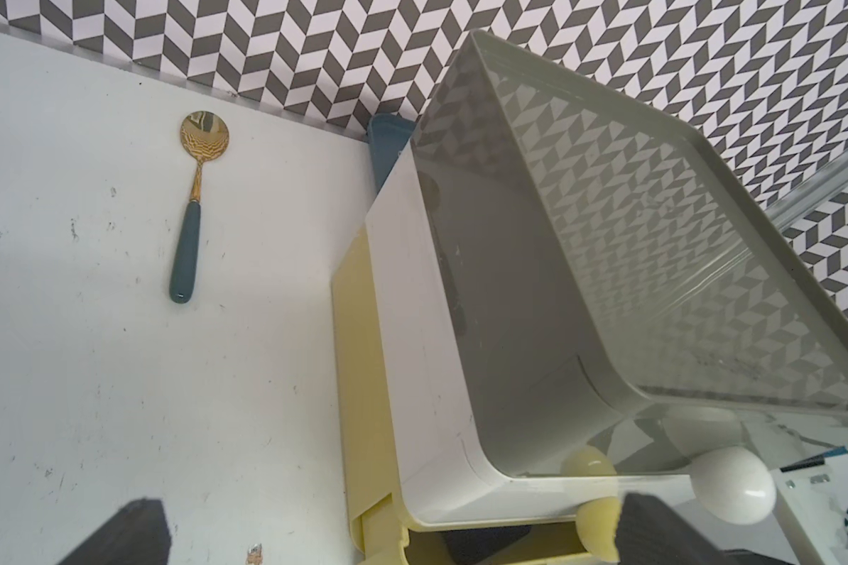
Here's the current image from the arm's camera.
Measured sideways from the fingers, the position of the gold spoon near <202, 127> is 15.2 centimetres left.
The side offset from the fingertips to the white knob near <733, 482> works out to 14.7 centimetres right.
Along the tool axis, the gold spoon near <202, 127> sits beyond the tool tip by 36.7 centimetres.
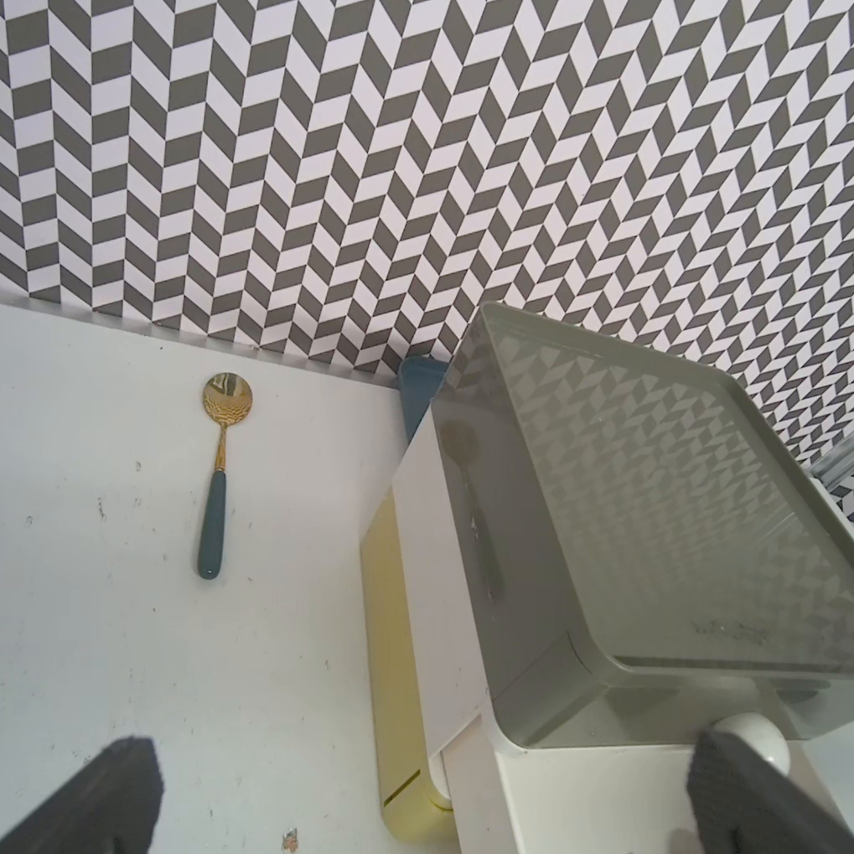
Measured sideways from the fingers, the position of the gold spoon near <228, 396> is 14.7 centimetres left.
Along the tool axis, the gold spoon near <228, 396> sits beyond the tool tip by 38.7 centimetres.
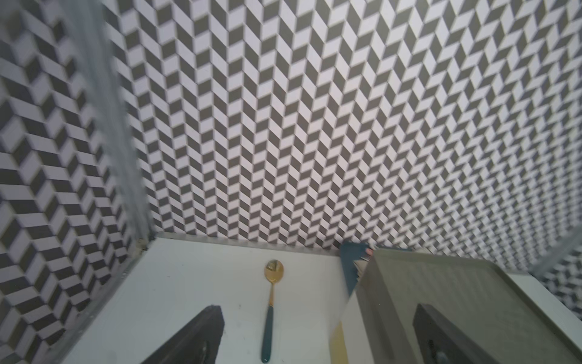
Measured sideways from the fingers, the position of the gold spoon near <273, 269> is 7.8 centimetres left.
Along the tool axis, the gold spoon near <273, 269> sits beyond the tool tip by 27.2 centimetres.
